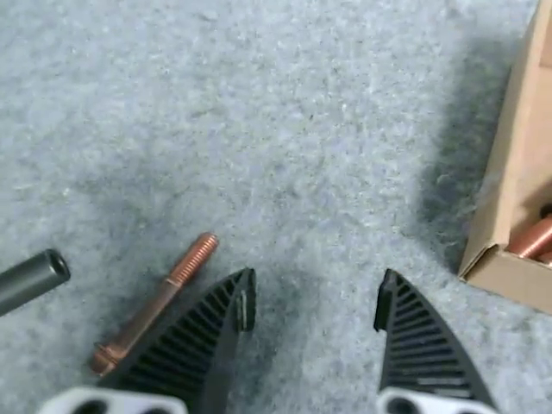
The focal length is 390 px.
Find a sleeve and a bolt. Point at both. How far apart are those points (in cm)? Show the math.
Sleeve: pixel (30, 278), depth: about 17.3 cm
Bolt: pixel (155, 302), depth: about 16.4 cm
Difference across the image: about 5.9 cm
Depth difference = 17.3 - 16.4 = 0.9 cm
Total distance = sqrt(difference across the image^2 + depth difference^2) = sqrt(5.9^2 + 0.9^2) = 6.0 cm
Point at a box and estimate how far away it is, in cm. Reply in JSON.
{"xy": [517, 168], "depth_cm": 14.5}
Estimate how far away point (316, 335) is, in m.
0.158
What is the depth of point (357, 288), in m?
0.166
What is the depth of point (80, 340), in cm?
16.5
